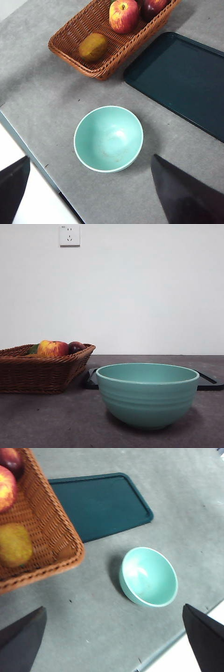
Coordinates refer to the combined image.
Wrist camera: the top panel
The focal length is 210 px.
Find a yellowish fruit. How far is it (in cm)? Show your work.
Pixel: (93, 46)
Opposite edges: (82, 58), (104, 36)
Apparent span = √((104 - 82)² + (58 - 36)²) = 31 px
Real span ≈ 7.0 cm
Depth = focal length × real span / apparent span = 210 × 7.0 / 31 = 47.4 cm
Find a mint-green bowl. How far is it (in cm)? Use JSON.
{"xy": [108, 138], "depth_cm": 41.0}
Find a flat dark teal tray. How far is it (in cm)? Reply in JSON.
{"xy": [189, 79], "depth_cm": 41.7}
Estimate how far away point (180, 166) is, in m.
0.35
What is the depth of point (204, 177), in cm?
33.3
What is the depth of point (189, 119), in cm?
37.7
